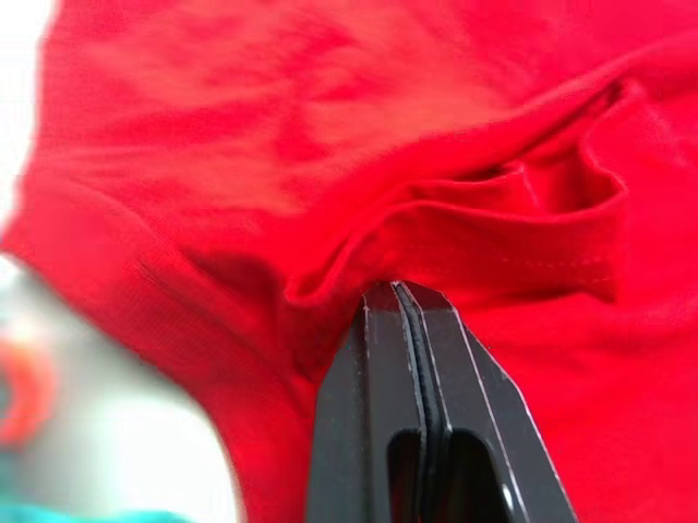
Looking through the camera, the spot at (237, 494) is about 8 cm away.
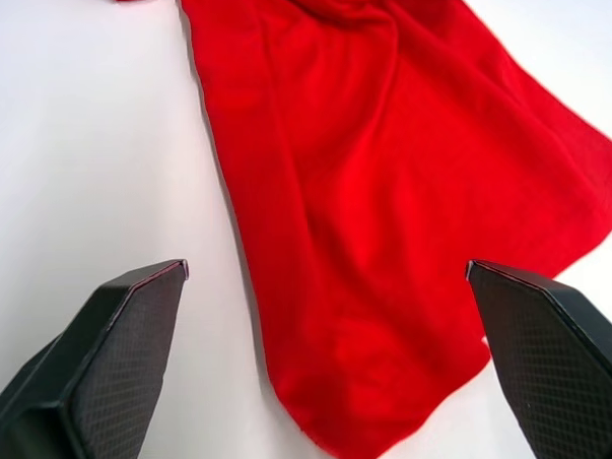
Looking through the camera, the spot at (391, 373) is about 15 cm away.
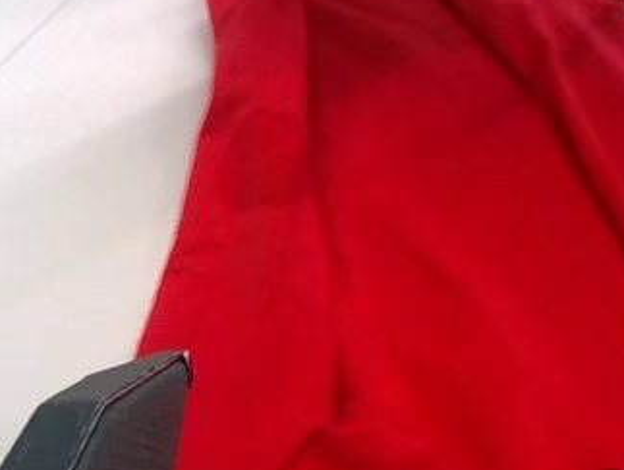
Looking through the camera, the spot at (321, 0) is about 35 cm away.
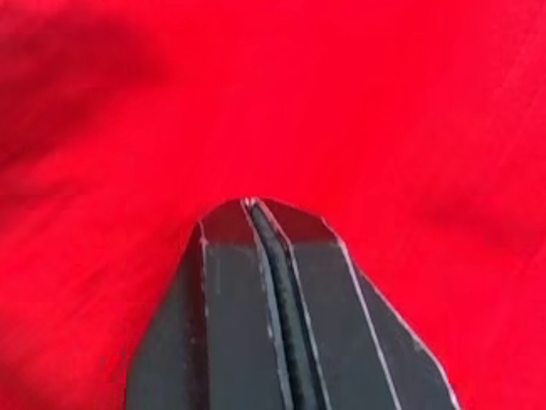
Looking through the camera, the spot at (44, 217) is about 9 cm away.
